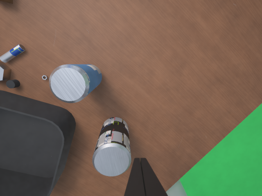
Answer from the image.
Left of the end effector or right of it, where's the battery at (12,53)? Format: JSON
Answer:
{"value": "left"}
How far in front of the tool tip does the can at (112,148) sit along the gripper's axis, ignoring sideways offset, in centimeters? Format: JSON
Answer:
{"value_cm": 10.6}
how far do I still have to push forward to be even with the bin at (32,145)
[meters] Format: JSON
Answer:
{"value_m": 0.217}
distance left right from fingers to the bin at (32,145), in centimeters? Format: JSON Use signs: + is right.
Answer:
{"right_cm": -24.5}
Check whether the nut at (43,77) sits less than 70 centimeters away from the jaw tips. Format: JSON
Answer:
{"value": true}
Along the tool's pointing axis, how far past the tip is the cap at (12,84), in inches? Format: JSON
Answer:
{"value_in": 8.1}
